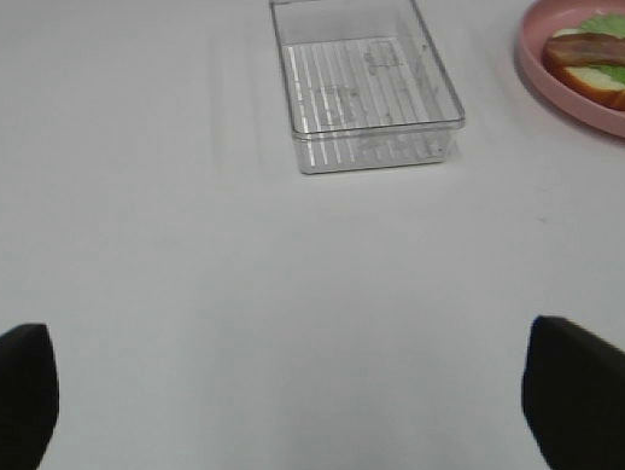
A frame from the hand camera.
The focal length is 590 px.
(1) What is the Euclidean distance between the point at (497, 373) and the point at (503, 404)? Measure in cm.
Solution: 1.9 cm
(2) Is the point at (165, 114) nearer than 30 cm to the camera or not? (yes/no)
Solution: no
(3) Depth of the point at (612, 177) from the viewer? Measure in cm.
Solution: 47.8 cm
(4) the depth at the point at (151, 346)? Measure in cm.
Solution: 38.4 cm
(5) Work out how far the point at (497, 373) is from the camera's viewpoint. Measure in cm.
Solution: 37.8 cm
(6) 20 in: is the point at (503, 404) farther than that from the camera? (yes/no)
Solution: no
